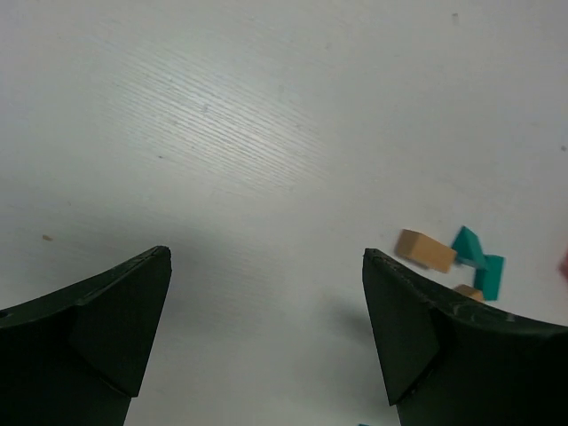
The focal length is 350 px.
1. If the gripper fingers can only open to 5 cm, is the tan block located at (417, 248) narrow enough to fit between them? Answer yes or no.
Yes
2. Which horizontal direction should the teal block located at (488, 280) be moved so that it is in the centre of the image, not off to one side?
left
